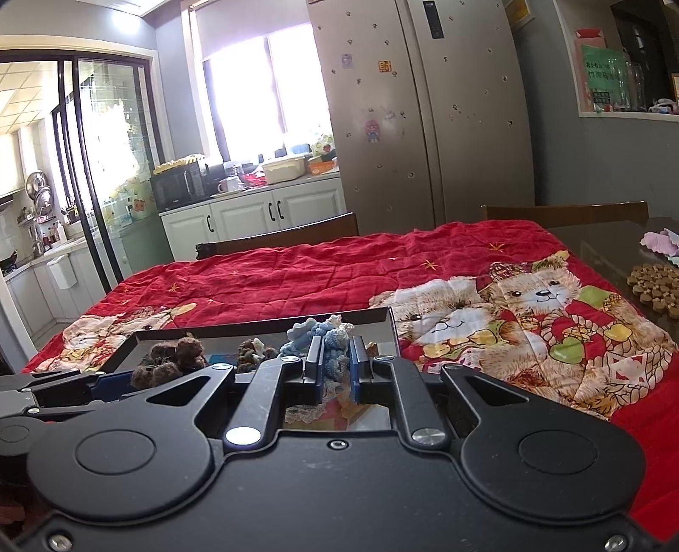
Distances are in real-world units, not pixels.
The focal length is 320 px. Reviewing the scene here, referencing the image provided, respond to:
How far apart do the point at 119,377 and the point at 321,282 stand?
32.6 cm

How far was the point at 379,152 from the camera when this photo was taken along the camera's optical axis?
4.300ft

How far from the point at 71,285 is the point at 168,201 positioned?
1409 millimetres

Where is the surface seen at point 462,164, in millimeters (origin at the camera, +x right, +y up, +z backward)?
(549, 452, -1269)

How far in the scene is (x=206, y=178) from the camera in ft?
6.26

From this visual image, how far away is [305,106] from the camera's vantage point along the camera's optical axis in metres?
2.01

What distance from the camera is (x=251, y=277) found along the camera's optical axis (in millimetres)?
528

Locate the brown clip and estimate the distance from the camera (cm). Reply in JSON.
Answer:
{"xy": [174, 361], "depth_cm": 19.0}

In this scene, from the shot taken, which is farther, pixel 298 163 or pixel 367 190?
pixel 298 163

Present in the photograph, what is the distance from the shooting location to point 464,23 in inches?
39.47

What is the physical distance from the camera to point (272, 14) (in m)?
1.72

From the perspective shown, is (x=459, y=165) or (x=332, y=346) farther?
(x=459, y=165)

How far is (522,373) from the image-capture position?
22.4 centimetres

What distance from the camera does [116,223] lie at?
176.1 cm

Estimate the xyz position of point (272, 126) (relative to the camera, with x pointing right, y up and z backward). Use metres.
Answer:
(-0.474, 1.028, -2.110)

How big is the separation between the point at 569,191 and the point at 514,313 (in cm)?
111.9

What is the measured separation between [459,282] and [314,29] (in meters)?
1.32

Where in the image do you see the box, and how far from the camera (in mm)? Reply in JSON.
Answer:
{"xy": [382, 319], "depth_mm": 303}

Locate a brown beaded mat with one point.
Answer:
[656,287]

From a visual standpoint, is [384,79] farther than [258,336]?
Yes
